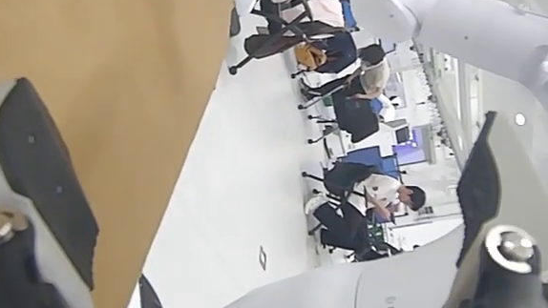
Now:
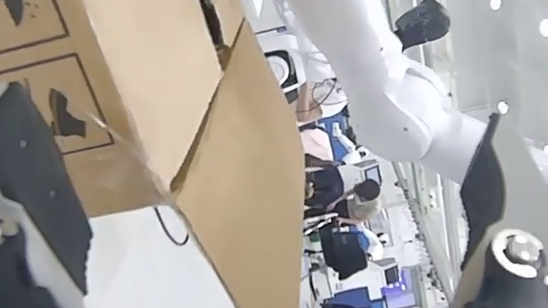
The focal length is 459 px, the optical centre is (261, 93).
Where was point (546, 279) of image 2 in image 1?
on the gripper
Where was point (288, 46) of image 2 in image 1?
out of view
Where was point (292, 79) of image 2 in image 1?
out of view
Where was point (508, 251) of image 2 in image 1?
on the gripper
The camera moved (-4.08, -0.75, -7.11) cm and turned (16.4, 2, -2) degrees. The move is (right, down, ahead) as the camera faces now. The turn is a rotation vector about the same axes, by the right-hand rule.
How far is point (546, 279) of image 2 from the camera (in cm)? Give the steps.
Same point in image 1: it moves with the camera, so can't triangulate
Depth: about 7.6 cm
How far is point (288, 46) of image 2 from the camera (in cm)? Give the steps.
Same point in image 1: out of view, so can't triangulate
Depth: about 218.7 cm
